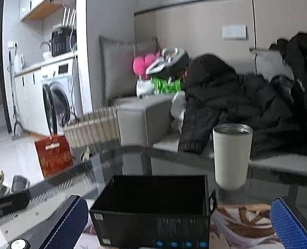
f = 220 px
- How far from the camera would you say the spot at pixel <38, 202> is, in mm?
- Looks like 446 millimetres.
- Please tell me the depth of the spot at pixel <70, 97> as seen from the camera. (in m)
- 1.65 metres.
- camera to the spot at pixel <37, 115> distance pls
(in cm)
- 238 centimetres.
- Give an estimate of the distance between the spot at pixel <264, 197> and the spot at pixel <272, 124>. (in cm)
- My estimate is 46 centimetres.
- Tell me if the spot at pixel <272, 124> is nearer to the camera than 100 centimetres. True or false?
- True
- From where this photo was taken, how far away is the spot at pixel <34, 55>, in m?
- I'd estimate 2.84 metres.
